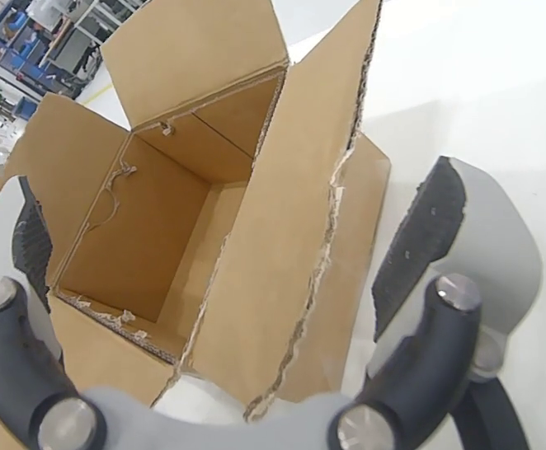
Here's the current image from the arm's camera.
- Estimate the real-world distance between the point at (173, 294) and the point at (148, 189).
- The distance is about 5.9 inches.
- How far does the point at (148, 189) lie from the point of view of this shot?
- About 21.2 inches.
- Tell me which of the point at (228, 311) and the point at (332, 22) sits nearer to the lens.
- The point at (228, 311) is nearer the lens.
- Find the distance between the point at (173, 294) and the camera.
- Depth: 21.9 inches.
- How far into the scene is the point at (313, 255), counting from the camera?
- Around 7.5 inches.
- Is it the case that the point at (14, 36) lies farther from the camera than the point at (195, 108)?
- yes
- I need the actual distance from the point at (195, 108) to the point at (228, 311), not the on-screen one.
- Approximately 10.0 inches.
